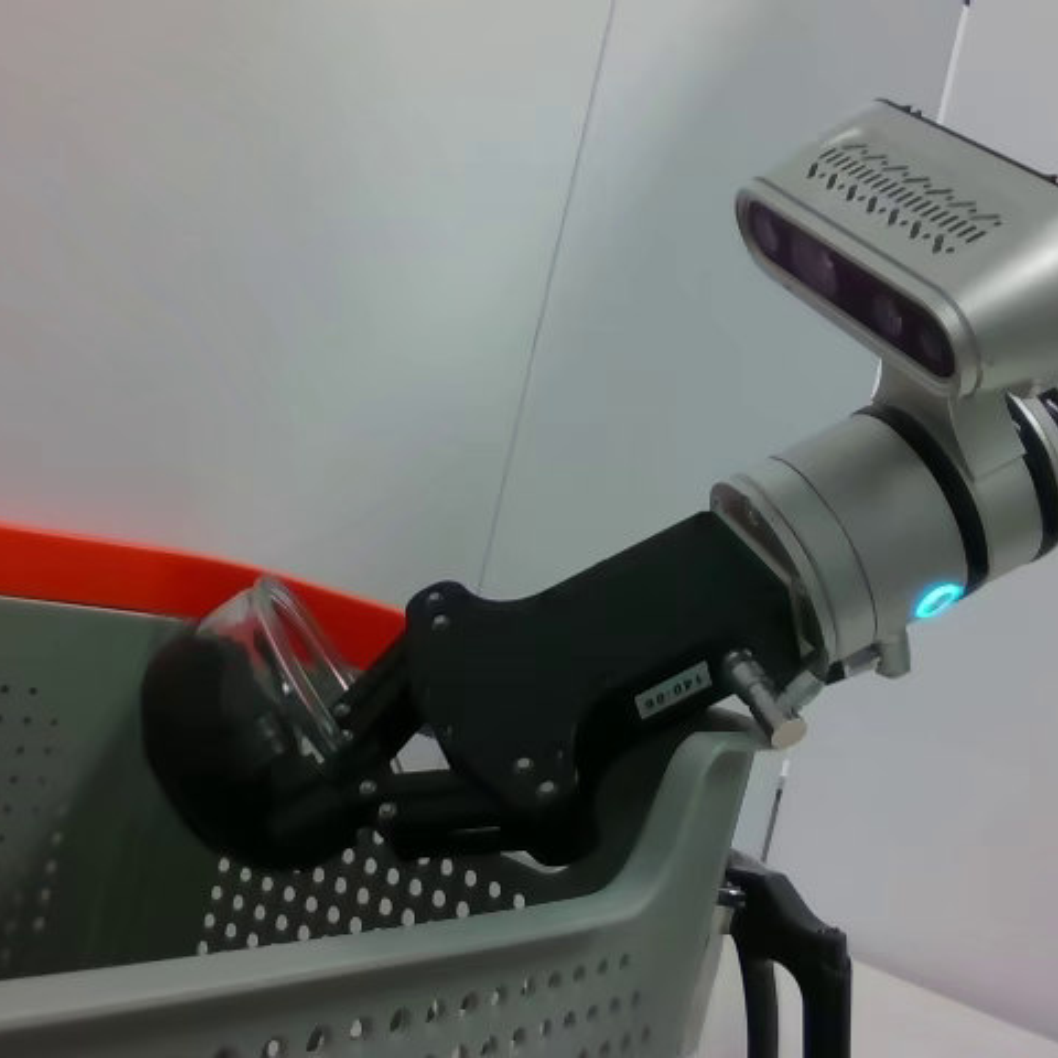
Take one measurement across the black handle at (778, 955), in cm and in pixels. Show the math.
Real size: about 4.1 cm
Endpoints: (738, 957), (846, 953)
Size in pixels = sqrt((846 - 738)^2 + (957 - 953)^2) = 108 px
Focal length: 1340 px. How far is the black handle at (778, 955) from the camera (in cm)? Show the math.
Depth = focal length * real size / size in pixels = 1340 * 4.1 / 108 = 50.9 cm
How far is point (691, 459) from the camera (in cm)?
75.4
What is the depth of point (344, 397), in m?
0.549
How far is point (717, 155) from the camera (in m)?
0.708
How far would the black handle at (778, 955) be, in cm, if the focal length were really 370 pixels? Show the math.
Depth = focal length * real size / size in pixels = 370 * 4.1 / 108 = 14.0 cm
